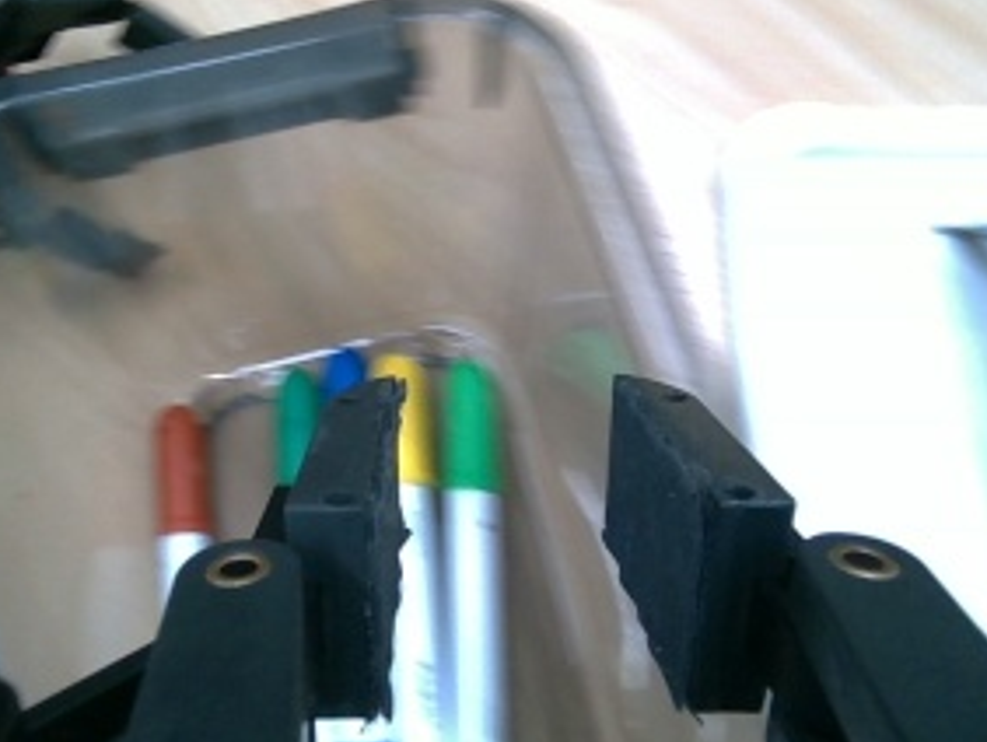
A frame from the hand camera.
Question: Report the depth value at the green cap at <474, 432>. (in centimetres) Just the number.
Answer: 24.6

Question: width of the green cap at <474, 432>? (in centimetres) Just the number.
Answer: 1.8

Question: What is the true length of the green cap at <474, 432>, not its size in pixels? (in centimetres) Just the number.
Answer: 4.3

